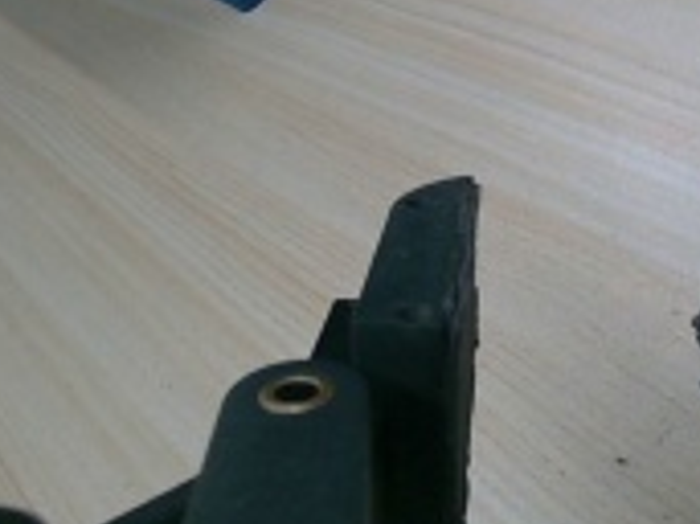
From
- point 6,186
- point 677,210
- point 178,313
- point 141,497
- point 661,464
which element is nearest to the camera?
point 661,464

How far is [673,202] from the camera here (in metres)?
0.160

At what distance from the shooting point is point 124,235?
23.5 cm

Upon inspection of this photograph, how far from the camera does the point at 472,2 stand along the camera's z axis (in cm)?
22.0

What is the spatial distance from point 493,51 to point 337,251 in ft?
0.198

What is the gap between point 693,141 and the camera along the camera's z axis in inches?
6.48

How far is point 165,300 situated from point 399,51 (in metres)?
0.082

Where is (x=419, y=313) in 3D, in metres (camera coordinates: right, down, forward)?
(0.006, 0.004, 0.076)

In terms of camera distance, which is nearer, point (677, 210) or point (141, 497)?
point (677, 210)

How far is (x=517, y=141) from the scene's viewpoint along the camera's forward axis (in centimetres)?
18.7

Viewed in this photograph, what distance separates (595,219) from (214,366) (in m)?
0.085

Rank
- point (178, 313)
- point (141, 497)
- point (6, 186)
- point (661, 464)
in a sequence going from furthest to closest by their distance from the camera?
1. point (6, 186)
2. point (178, 313)
3. point (141, 497)
4. point (661, 464)

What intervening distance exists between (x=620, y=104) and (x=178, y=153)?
12.0 cm

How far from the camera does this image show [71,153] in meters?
0.269

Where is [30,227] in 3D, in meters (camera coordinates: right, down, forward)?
(-0.083, -0.010, 0.257)

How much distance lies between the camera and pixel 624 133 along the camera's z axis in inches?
6.84

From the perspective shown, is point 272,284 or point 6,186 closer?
point 272,284

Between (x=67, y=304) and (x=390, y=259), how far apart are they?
163mm

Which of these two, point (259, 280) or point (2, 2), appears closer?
point (259, 280)

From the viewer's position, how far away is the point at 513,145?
187mm

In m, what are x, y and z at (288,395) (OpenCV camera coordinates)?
(-0.005, 0.011, 0.075)

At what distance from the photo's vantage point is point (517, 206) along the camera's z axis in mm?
178
